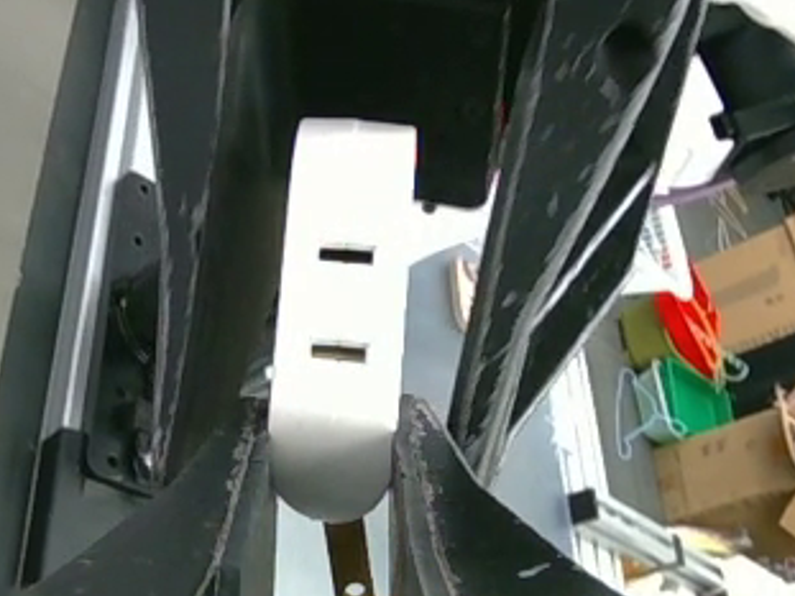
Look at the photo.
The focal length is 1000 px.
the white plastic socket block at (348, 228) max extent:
54 mm
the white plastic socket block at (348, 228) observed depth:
133 mm
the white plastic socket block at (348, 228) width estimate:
16 mm
